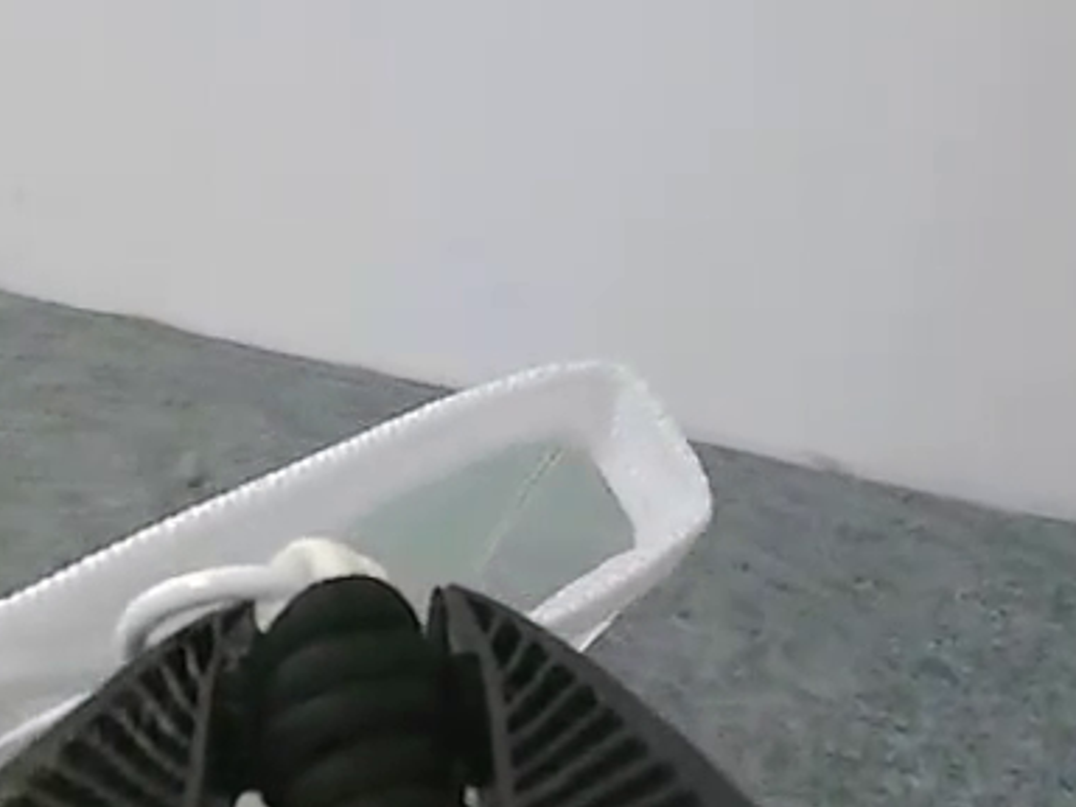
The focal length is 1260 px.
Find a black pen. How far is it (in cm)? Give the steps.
Location: (357, 799)
Endpoints: (266, 803), (467, 790)
Apparent span = √((467 − 266)² + (803 − 790)²) = 201 px
Physical span ≈ 1.7 cm
Depth = focal length × physical span ÷ apparent span = 1260 × 1.7 ÷ 201 = 10.7 cm
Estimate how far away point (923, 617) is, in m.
0.41
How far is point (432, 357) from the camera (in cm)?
52.9
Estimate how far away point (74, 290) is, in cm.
56.9
